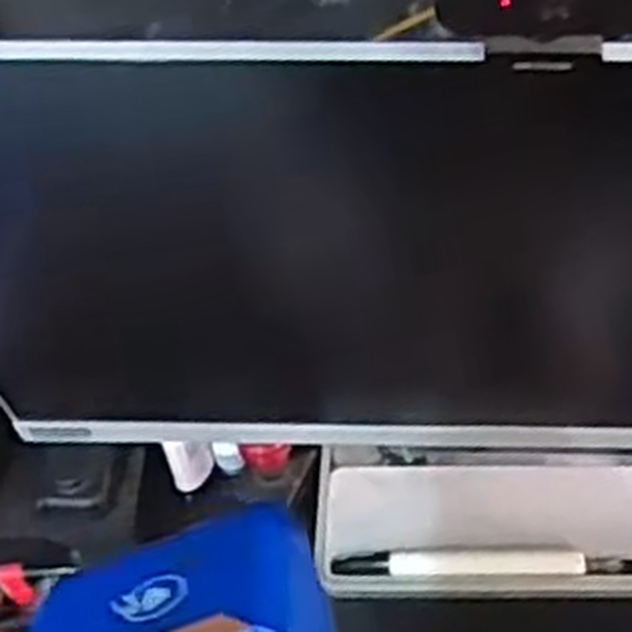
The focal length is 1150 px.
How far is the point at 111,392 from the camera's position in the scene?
0.872 m

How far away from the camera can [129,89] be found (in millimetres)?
847

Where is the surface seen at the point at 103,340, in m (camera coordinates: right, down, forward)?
(-0.155, 0.017, 0.870)

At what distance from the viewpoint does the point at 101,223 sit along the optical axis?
864mm

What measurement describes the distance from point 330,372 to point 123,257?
18.0 centimetres

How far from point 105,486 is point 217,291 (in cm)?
19.8

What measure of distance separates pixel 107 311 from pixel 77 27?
21.6cm

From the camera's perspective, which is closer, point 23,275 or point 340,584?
point 340,584

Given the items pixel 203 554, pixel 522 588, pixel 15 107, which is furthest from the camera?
pixel 15 107

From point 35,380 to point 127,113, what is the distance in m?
0.203

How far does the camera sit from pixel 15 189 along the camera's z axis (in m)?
0.840

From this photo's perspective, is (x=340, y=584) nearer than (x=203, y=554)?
No

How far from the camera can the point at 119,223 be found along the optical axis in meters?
0.866

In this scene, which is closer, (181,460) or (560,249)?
(181,460)

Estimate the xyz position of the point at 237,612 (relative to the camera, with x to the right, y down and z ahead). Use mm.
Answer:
(-20, 77, 313)

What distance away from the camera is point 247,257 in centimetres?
89.1

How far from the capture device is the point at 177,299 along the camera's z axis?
2.895 ft

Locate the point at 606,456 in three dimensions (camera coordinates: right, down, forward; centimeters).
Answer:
(18.8, 9.1, 74.1)

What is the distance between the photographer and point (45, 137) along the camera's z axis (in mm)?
840

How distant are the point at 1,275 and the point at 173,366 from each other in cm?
13.9

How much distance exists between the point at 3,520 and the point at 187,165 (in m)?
0.286

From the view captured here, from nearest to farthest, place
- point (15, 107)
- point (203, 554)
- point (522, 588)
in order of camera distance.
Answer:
1. point (203, 554)
2. point (522, 588)
3. point (15, 107)

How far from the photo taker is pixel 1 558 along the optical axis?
2.428 feet
